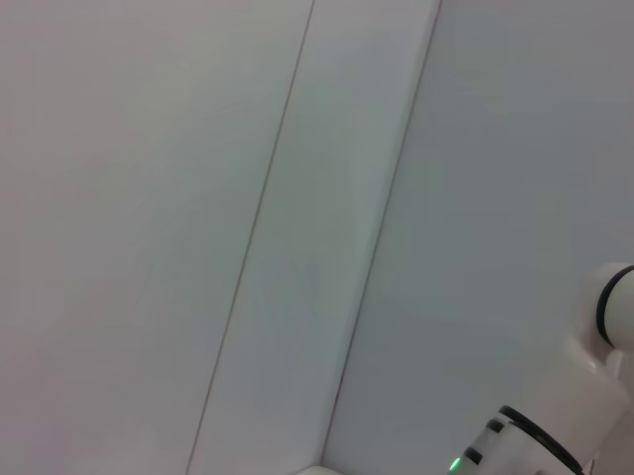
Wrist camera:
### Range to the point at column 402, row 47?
roughly 92.5 cm

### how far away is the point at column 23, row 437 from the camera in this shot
roughly 46.2 cm

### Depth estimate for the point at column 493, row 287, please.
roughly 92.2 cm

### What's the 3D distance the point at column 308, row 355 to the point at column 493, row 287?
roughly 30.1 cm

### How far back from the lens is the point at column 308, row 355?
roughly 87.6 cm

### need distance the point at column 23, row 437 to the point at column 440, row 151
roughly 73.1 cm

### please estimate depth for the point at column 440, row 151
roughly 97.7 cm

